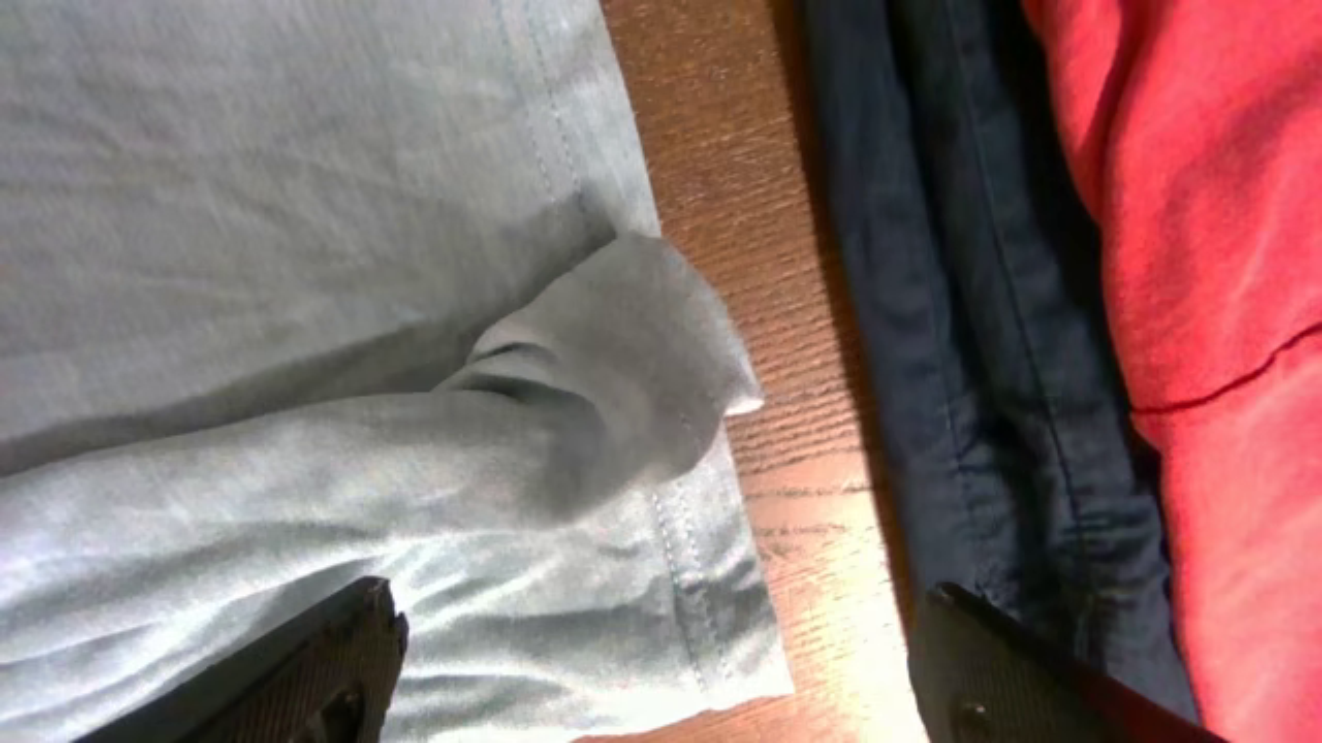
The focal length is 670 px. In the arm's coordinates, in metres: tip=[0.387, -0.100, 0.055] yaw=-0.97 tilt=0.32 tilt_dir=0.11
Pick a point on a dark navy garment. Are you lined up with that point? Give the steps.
Dark navy garment: at (1021, 463)
Spot straight below the gripper: (619, 495)
Error right in the picture ≈ 0.092 m
Error up in the picture ≈ 0.005 m
Picture right, in the arm's axes = (cos(yaw), sin(yaw)) = (cos(-0.97), sin(-0.97)) = (0.565, -0.825)
Picture up, in the arm's axes = (-sin(yaw), cos(yaw)) = (0.825, 0.565)
Move = error right × picture right + error up × picture up = 0.092 × (0.565, -0.825) + 0.005 × (0.825, 0.565) = (0.056, -0.073) m
Target = tip + move = (0.387, -0.100) + (0.056, -0.073) = (0.443, -0.173) m
Length of the move = √(0.056² + (-0.073)²) = 0.092 m
Lined up (within 0.02 m)? 0.092 ≥ 0.02, so no
